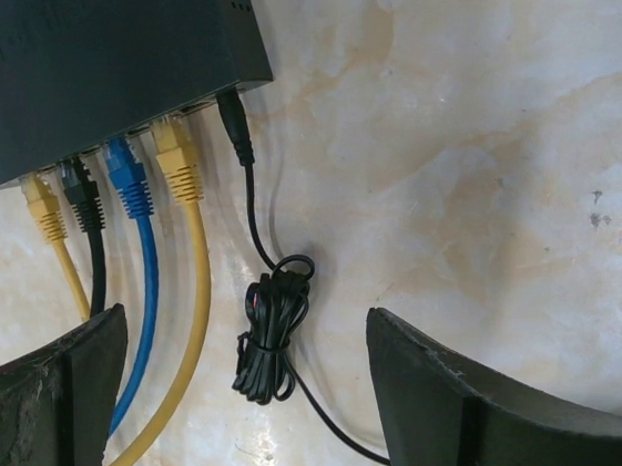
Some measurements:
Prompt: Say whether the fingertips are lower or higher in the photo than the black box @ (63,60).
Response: The fingertips are lower in the photo.

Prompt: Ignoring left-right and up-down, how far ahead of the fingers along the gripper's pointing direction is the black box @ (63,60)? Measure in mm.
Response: 95 mm or so.

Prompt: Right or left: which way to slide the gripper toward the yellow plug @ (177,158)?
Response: The answer is left.

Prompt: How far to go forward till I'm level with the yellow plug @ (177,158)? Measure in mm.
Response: 64 mm along the approach axis.

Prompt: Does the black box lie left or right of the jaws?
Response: Going by the photo, left.

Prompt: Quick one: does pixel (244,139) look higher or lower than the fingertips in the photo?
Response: Pixel (244,139) is higher in the photo.

